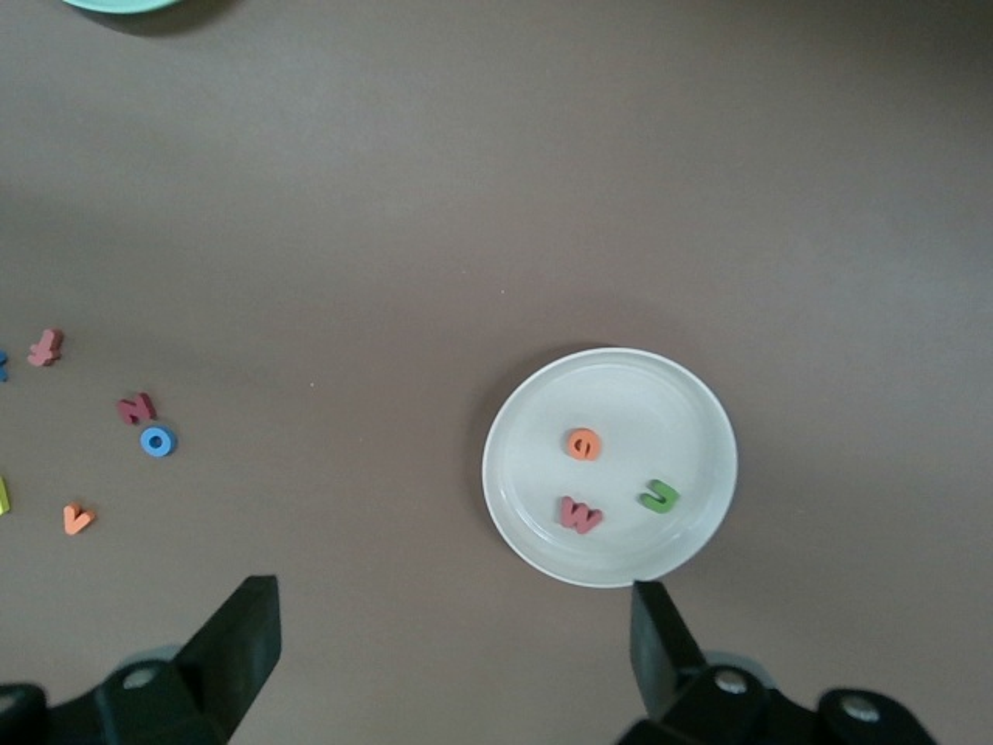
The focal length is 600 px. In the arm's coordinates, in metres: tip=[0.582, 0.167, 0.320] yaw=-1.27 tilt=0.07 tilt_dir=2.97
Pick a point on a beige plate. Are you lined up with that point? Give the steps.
Beige plate: pixel (528, 419)
Going straight down, the gripper lands at: (494, 379)
Offset right in the image ≈ 0.026 m
Offset up in the image ≈ -0.031 m
Image right, in the arm's axes = (cos(yaw), sin(yaw)) = (cos(-1.27), sin(-1.27)) = (0.296, -0.955)
Image up, in the arm's axes = (-sin(yaw), cos(yaw)) = (0.955, 0.296)
Move = offset right × image right + offset up × image up = 0.026 × (0.296, -0.955) + (-0.031) × (0.955, 0.296) = (-0.022, -0.034) m
Target = tip + move = (0.582, 0.167) + (-0.022, -0.034) = (0.560, 0.133) m
Length of the move = √((-0.022)² + (-0.034)²) = 0.040 m
Lined up (within 0.02 m)? 0.040 ≥ 0.02, so no
